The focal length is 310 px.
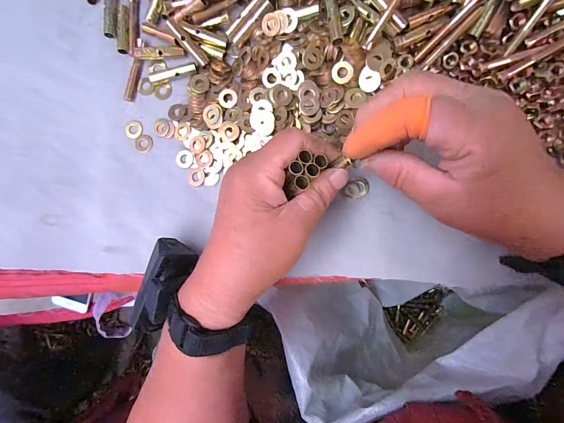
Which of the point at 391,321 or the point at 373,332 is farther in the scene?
the point at 391,321

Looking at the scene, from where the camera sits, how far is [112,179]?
29.1 cm

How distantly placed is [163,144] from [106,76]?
9.8cm

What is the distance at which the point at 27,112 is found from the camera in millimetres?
309

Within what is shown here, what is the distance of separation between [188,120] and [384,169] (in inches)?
7.14

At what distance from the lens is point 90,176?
0.294m

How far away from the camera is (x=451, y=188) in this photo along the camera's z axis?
17.1 cm

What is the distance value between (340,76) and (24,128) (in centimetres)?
30.6

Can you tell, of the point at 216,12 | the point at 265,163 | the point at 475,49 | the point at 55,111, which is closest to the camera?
the point at 265,163

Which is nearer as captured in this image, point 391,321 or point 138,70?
point 138,70

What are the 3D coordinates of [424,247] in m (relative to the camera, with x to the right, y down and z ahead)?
(0.112, 0.029, 0.244)

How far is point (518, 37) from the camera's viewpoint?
9.08 inches

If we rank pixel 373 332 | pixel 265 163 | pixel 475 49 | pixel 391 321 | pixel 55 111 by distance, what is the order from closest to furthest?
pixel 265 163 → pixel 475 49 → pixel 55 111 → pixel 373 332 → pixel 391 321

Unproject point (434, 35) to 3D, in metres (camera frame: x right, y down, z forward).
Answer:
(0.118, -0.137, 0.240)

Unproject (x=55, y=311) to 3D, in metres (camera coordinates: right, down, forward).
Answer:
(-0.386, 0.171, 0.528)

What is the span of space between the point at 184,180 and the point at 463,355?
32.8 centimetres

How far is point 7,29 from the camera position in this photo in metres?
0.321

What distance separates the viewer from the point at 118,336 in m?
0.414

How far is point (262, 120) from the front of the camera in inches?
10.33

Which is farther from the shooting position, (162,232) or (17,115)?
(17,115)

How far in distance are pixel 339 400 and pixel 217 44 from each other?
1.292 ft

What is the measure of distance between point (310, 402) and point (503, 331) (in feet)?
0.665

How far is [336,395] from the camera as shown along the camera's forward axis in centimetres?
35.4
